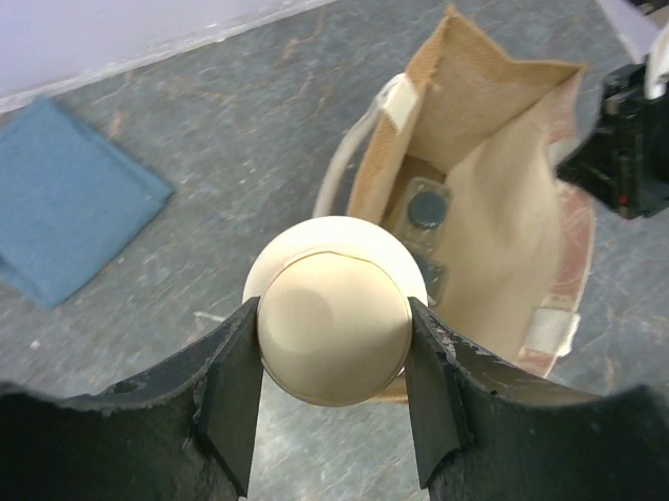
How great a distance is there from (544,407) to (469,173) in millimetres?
506

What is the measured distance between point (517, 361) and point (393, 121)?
21.6 centimetres

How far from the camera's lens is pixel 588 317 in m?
0.546

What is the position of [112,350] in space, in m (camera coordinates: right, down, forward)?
(-0.281, 0.127, 0.519)

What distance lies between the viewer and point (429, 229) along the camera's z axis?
38.1 centimetres

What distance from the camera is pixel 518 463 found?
0.058m

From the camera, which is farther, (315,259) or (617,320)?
(617,320)

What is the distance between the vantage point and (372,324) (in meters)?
0.125

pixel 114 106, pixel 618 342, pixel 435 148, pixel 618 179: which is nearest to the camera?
pixel 618 179

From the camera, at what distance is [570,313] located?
30.3 cm

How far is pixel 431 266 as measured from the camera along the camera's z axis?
14.89 inches

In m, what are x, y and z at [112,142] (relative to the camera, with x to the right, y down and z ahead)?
(-0.311, -0.152, 0.573)

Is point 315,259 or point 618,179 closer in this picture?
point 315,259

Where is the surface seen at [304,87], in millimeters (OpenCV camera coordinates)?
(-44, -239, 599)

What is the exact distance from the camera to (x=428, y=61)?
36.0cm

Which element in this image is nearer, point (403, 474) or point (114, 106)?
point (403, 474)

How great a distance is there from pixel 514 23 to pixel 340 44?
0.280 m

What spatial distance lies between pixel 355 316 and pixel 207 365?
50 mm

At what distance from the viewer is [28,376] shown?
0.510 m

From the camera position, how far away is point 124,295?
1.748 ft

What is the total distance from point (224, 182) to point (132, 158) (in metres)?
0.134

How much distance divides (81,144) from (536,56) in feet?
2.207

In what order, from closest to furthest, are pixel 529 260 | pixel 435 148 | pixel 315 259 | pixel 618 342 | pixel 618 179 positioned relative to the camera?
pixel 315 259
pixel 618 179
pixel 529 260
pixel 435 148
pixel 618 342
